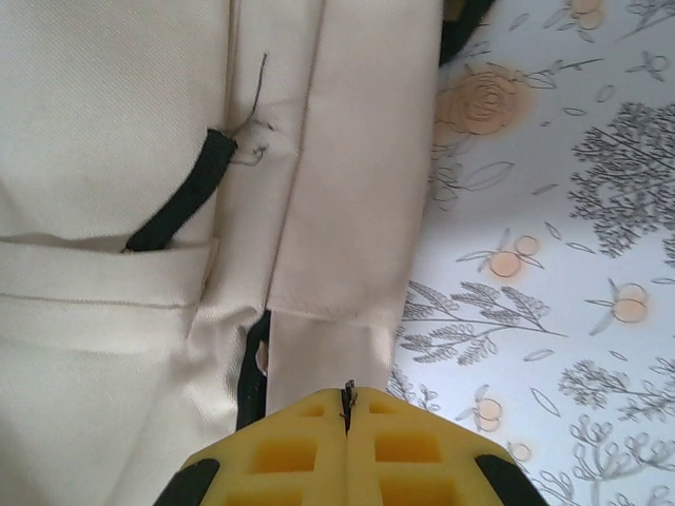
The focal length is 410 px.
Estimate the real-world distance between the point at (117, 452) and the point at (564, 36). (Unit: cm)
Answer: 23.3
For the point at (117, 452) and the point at (474, 354), whose distance to the camera is larger?
Answer: point at (474, 354)
Distance of the point at (322, 150) from the lens in cm?
Answer: 15.2
For this image, determine the depth of the point at (171, 466). (Unit: cm)
Answer: 14.5
Checking: how far is the point at (564, 36) from my camera right now in cm?
Answer: 16.2
The point at (137, 405) is how far from the camera in cm?
Answer: 14.6
How far is the point at (171, 466) to the point at (322, 150) in cm?
Answer: 12.6
Depth of the point at (235, 338) from the viewer in cm?
Answer: 15.1
